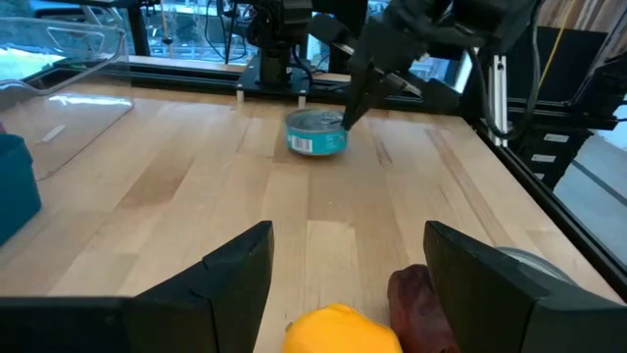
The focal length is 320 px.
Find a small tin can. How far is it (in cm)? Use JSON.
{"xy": [316, 137], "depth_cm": 41.4}
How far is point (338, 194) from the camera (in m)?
0.387
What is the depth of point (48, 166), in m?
0.346
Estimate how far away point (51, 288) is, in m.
0.239
